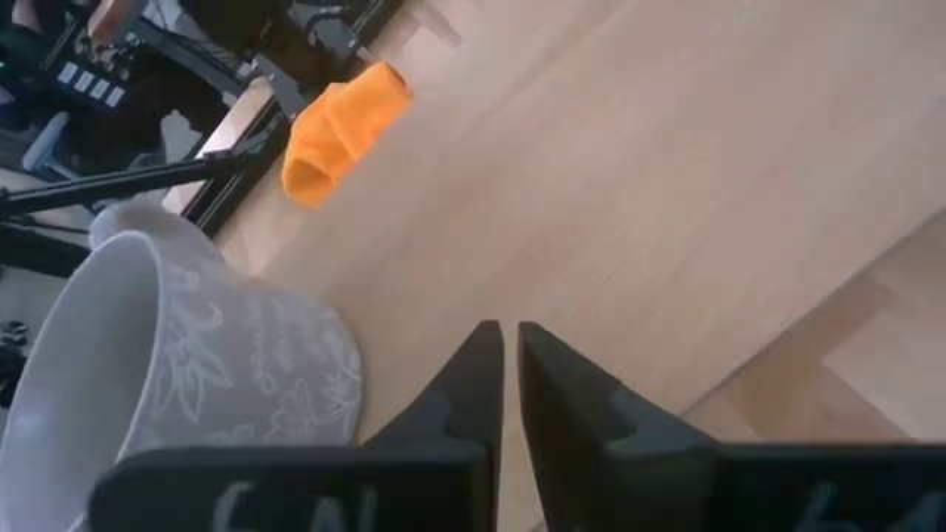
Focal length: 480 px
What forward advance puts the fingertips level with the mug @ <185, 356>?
Around 1.2 in
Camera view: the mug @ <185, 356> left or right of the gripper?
Left
